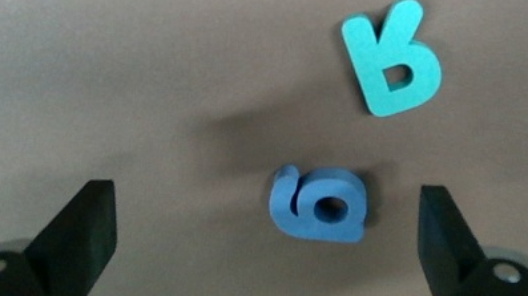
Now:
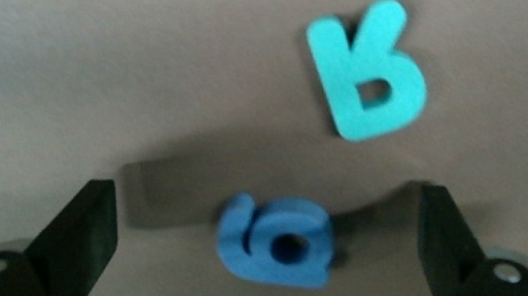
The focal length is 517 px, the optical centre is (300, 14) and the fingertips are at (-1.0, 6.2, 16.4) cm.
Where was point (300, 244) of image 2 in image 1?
[339, 206]
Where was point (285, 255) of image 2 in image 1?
[326, 215]
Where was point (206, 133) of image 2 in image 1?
[257, 114]
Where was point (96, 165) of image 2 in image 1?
[164, 143]
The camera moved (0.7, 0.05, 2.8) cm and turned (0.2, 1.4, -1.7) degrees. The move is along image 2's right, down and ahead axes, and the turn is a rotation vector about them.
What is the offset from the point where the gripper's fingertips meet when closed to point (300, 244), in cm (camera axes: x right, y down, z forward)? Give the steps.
Match in image 1: (339, 206)
Lens distortion: small
Without the rotation = (339, 206) rotated by (-0.2, -1.4, 1.7) degrees = (321, 209)
Disparity in y = 209 - 244 = -35 px
Pixels from centre = 209 - 14 = 195 px
Depth = (focal length · move down - pixels from centre · move ahead) / disparity = (517 · 0.05 - 195 · 2.8) / (-35) = (25.85 - 546) / (-35) = -520.15 / (-35) = 14.9 cm
Right of the camera = (x - centre x) · depth / focal length = (300 - 300) · 14.9 / 517 = 0.0 cm
Down from the camera = (y - centre y) · depth / focal length = (244 - 14) · 14.9 / 517 = 6.6 cm
Offset = (right, down, depth) - fingertips = (0.0, 6.6, 14.9) - (-1.0, 6.2, 16.4) = (1.0, 0.4, -1.5) cm
Would closing now pinch that exact spot? yes
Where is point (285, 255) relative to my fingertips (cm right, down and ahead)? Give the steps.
Match in image 1: (326, 215)
Lens distortion: small
Without the rotation = (326, 215) rotated by (-0.2, -1.4, 1.7) degrees = (307, 217)
Disparity in y = 217 - 255 = -38 px
Pixels from centre = 217 - 14 = 203 px
Depth = (focal length · move down - pixels from centre · move ahead) / disparity = (517 · 0.05 - 203 · 2.8) / (-38) = (25.85 - 568.4) / (-38) = -542.55 / (-38) = 14.3 cm
Right of the camera = (x - centre x) · depth / focal length = (285 - 300) · 14.3 / 517 = -0.4 cm
Down from the camera = (y - centre y) · depth / focal length = (255 - 14) · 14.3 / 517 = 6.7 cm
Offset = (right, down, depth) - fingertips = (-0.4, 6.7, 14.3) - (-1.0, 6.2, 16.4) = (0.6, 0.5, -2.1) cm
Would closing now pinch that exact spot? yes
